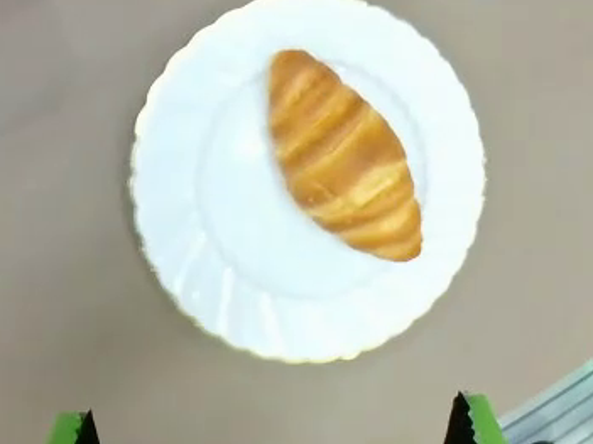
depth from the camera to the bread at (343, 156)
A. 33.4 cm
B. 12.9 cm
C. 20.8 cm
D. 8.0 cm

A

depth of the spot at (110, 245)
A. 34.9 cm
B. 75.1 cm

A

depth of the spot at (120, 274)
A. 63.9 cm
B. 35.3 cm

B

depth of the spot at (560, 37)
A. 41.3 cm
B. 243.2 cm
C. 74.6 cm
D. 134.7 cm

A

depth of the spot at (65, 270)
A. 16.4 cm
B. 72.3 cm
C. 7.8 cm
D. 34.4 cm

D

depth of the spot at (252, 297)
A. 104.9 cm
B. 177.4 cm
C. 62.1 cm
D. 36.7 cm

D

